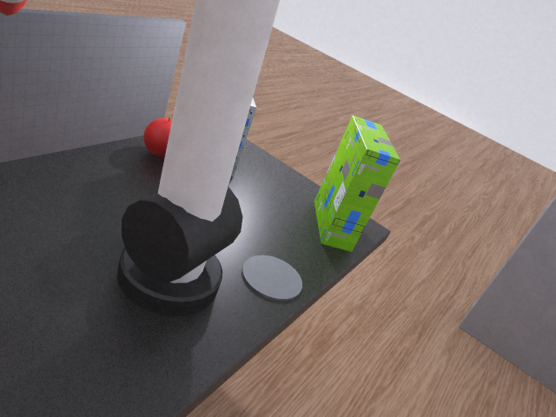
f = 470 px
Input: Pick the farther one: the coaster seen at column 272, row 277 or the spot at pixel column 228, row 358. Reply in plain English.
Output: In terms of distance to the camera, between the coaster seen at column 272, row 277 and the spot at pixel column 228, row 358 the larger belongs to the coaster seen at column 272, row 277.
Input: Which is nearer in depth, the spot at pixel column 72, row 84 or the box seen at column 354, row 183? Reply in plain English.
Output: Of the two, the spot at pixel column 72, row 84 and the box seen at column 354, row 183, the one nearest the camera is the box seen at column 354, row 183.
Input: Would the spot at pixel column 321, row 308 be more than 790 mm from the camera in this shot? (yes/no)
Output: Yes
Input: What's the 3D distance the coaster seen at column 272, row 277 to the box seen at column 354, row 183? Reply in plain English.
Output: The direct distance between the coaster seen at column 272, row 277 and the box seen at column 354, row 183 works out to 223 mm.
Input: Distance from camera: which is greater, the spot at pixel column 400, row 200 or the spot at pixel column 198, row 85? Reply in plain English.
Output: Looking at the spot at pixel column 400, row 200 and the spot at pixel column 198, row 85, the one further back is the spot at pixel column 400, row 200.
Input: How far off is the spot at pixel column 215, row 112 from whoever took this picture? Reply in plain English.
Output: The photo places the spot at pixel column 215, row 112 at a depth of 515 mm.
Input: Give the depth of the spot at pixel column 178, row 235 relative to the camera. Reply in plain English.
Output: The z-distance from the camera to the spot at pixel column 178, row 235 is 564 mm.
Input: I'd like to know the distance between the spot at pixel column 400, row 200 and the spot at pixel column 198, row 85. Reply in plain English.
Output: The actual distance between the spot at pixel column 400, row 200 and the spot at pixel column 198, row 85 is close to 2388 mm.
